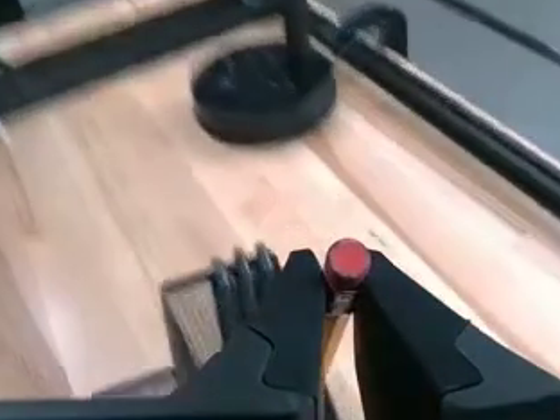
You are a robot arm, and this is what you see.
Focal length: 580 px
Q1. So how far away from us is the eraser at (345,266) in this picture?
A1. 9.4 cm

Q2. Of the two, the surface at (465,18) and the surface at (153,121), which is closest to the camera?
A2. the surface at (153,121)

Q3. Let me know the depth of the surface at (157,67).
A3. 57.0 cm

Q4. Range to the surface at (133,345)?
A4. 35.3 cm

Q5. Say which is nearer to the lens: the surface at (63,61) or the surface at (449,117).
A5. the surface at (449,117)

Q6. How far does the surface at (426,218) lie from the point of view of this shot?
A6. 39.6 cm

